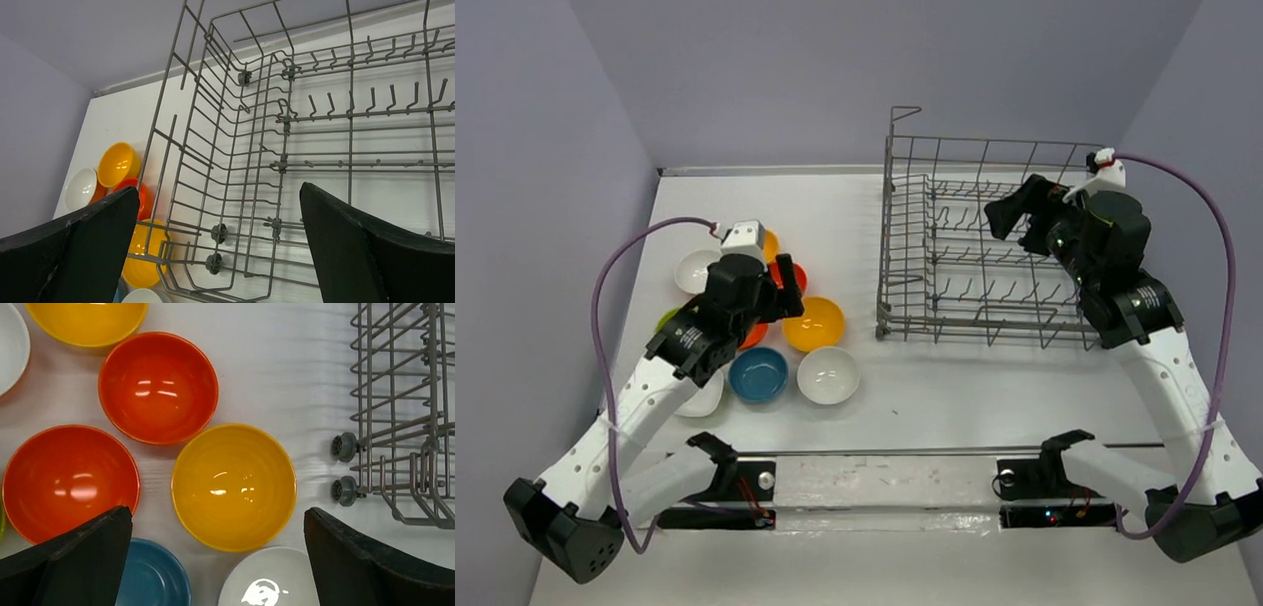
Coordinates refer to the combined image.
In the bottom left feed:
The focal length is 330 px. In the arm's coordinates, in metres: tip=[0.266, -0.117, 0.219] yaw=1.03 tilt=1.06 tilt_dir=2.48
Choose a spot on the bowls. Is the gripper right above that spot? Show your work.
Bowls: at (232, 485)
Spot straight below the gripper: (188, 520)
Error right in the image ≈ 0.047 m
Error up in the image ≈ 0.036 m
Image right, in the arm's axes = (cos(yaw), sin(yaw)) = (cos(1.03), sin(1.03)) = (0.515, 0.857)
Image up, in the arm's axes = (-sin(yaw), cos(yaw)) = (-0.857, 0.515)
Move = error right * image right + error up * image up = 0.047 * (0.515, 0.857) + 0.036 * (-0.857, 0.515) = (-0.007, 0.059) m
New position = tip + move = (0.266, -0.117) + (-0.007, 0.059) = (0.259, -0.058) m
Length of the move = sqrt((-0.007)^2 + 0.059^2) = 0.059 m
Lined up (within 0.02 m)? 0.059 >= 0.02, so no
